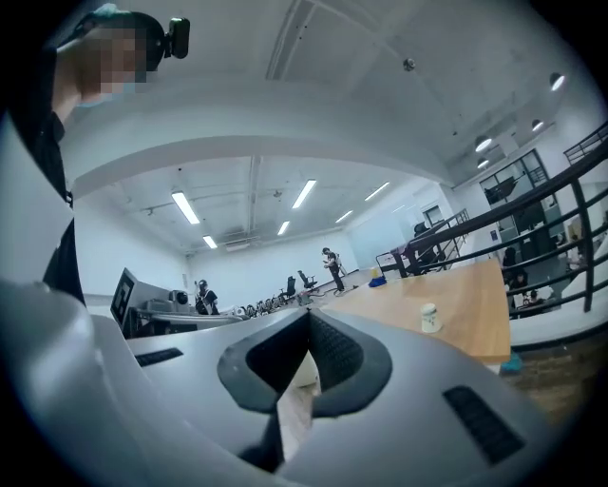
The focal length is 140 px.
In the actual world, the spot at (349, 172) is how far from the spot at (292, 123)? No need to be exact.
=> 4.0 meters
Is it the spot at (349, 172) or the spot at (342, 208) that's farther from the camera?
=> The spot at (342, 208)
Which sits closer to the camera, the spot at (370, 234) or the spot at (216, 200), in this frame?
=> The spot at (216, 200)
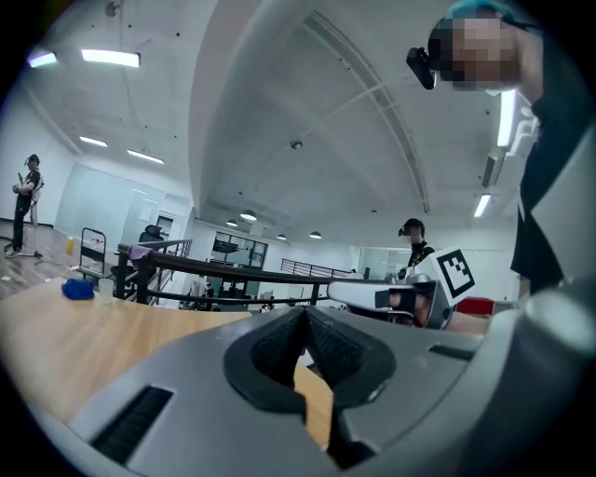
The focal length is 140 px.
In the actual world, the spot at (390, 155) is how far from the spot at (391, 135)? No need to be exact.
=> 0.5 meters
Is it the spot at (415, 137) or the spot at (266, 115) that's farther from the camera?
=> The spot at (266, 115)
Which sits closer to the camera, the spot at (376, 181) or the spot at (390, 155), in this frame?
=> The spot at (390, 155)
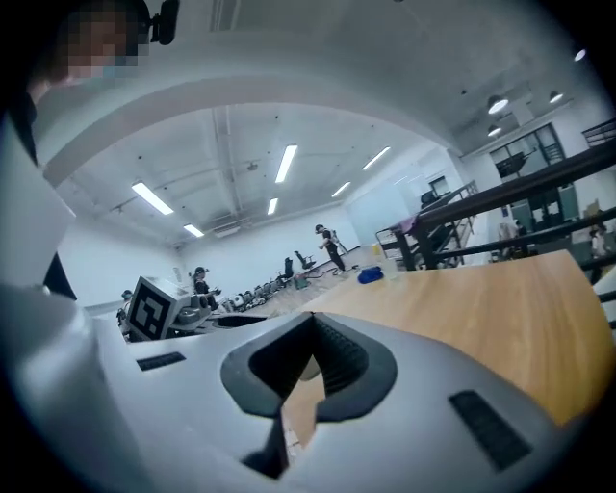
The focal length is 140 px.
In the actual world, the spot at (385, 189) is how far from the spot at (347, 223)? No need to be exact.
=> 2.5 meters
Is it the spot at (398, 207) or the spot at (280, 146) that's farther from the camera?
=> The spot at (398, 207)
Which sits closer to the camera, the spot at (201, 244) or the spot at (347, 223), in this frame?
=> The spot at (201, 244)
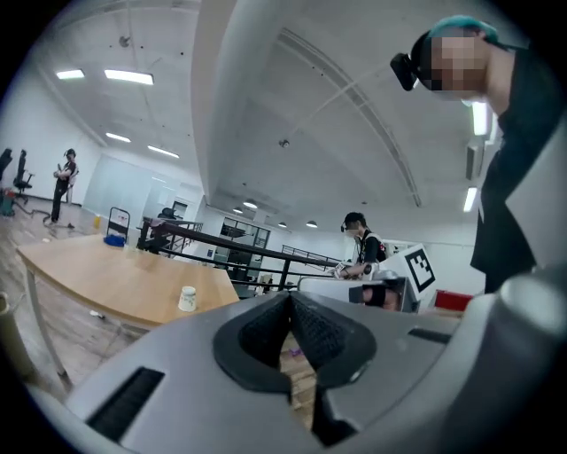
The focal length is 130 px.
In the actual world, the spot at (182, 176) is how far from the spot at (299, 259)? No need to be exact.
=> 6.1 meters
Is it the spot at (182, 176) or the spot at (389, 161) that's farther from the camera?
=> The spot at (182, 176)
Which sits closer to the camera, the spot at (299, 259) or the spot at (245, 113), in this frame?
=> The spot at (299, 259)
